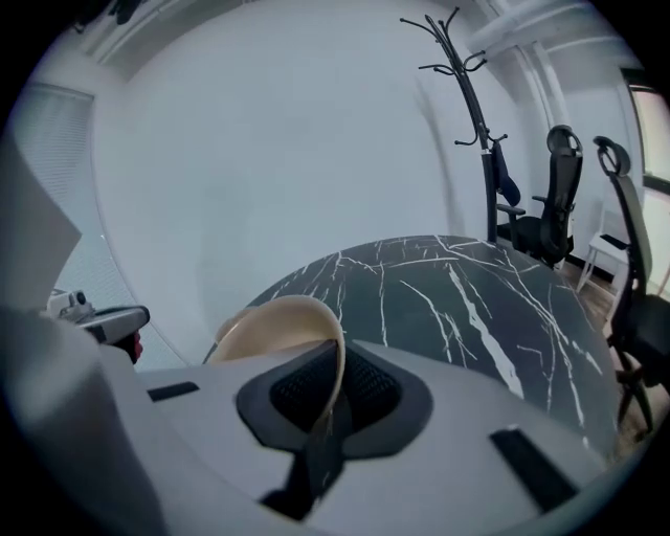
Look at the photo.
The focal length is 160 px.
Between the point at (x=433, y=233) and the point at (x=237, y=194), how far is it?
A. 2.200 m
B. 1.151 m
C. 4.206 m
B

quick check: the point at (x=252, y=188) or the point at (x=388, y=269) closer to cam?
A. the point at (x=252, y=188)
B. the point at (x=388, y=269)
B

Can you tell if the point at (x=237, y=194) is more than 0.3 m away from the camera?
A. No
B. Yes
B

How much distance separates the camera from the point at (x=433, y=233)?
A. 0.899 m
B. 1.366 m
A

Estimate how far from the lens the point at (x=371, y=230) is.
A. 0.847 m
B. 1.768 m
A

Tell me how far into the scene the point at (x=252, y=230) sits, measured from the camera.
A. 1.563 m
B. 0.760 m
B

